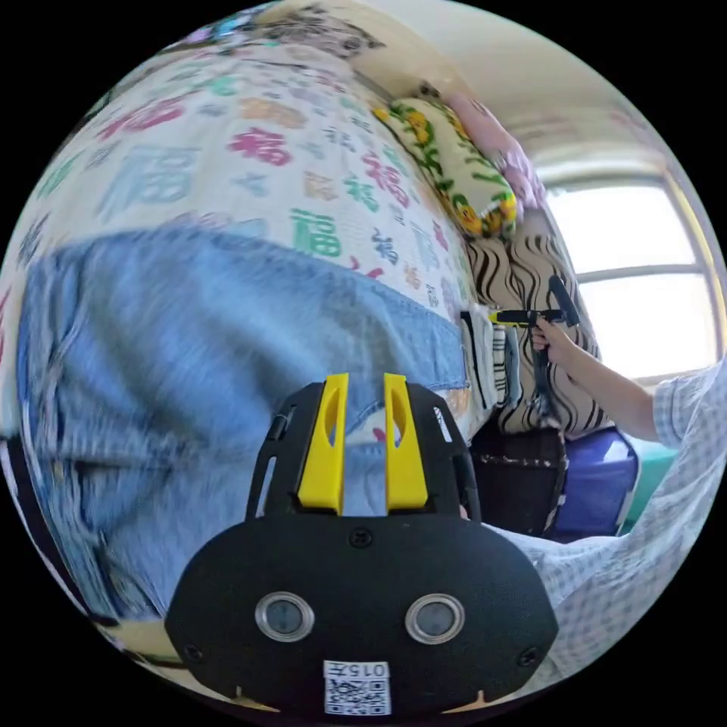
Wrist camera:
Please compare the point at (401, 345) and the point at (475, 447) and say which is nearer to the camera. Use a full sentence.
From the camera's viewpoint, the closer of the point at (401, 345) and the point at (475, 447) is the point at (401, 345).
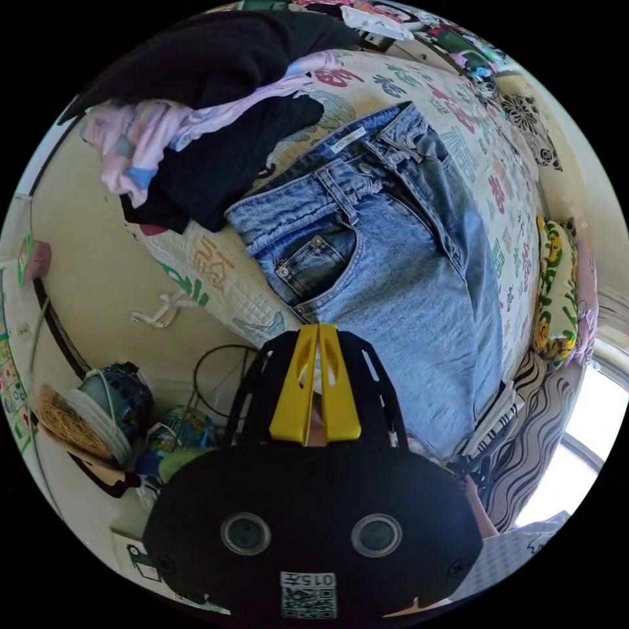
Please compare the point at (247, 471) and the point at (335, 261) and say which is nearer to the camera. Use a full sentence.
From the camera's viewpoint, the closer of the point at (247, 471) and the point at (335, 261) is the point at (247, 471).
